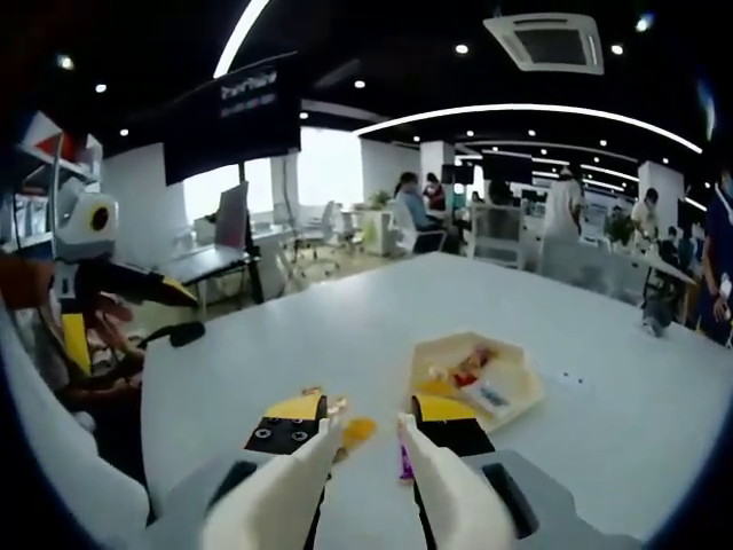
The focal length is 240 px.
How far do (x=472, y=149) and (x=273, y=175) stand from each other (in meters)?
5.19

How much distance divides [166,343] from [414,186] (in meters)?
2.47

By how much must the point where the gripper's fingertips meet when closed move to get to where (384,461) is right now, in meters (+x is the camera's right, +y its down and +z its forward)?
(0.004, 0.146, 0.095)

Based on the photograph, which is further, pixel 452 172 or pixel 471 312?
pixel 452 172

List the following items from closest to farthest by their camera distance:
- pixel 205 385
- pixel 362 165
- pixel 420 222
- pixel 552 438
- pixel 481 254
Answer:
1. pixel 552 438
2. pixel 205 385
3. pixel 481 254
4. pixel 420 222
5. pixel 362 165

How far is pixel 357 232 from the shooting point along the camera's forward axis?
455.8cm

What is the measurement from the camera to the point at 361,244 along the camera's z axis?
448.9 centimetres

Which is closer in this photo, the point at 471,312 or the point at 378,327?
the point at 378,327

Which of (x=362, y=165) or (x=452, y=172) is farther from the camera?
(x=362, y=165)

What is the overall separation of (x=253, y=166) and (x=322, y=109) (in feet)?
5.55

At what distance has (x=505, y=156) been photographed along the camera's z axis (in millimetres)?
2131

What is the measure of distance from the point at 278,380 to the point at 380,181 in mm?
6116

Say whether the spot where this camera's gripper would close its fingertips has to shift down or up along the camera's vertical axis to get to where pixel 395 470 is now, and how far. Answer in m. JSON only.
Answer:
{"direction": "down", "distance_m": 0.151}

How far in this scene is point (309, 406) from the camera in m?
0.09

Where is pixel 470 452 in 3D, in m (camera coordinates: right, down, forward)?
(0.032, 0.055, 0.060)

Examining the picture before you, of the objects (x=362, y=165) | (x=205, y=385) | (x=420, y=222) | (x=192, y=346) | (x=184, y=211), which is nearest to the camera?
(x=205, y=385)

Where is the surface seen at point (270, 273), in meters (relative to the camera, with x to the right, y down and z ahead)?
(-0.980, -0.104, 2.247)

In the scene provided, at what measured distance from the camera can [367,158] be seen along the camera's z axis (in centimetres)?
544.0

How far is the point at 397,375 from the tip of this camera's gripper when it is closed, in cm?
25.7

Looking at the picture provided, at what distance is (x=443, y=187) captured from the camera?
3.83 meters

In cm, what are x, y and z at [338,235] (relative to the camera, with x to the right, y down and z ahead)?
(-60.6, -90.8, 447.5)

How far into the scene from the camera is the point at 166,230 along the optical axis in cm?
287.8

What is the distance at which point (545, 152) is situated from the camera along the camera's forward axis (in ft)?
14.25

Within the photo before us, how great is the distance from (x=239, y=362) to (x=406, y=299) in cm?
43.1

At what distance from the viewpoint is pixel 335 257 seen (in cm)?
408.4

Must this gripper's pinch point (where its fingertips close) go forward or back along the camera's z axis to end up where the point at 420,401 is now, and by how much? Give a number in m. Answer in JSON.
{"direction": "back", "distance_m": 0.028}

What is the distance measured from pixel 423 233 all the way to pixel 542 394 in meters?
2.12
